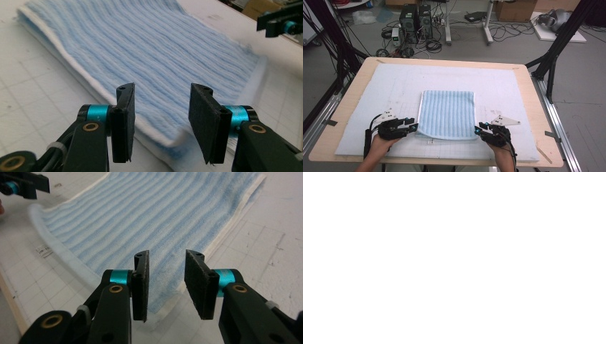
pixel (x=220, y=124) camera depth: 73 millimetres
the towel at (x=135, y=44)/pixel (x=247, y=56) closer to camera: the towel at (x=135, y=44)
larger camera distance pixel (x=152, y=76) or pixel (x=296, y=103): pixel (x=296, y=103)
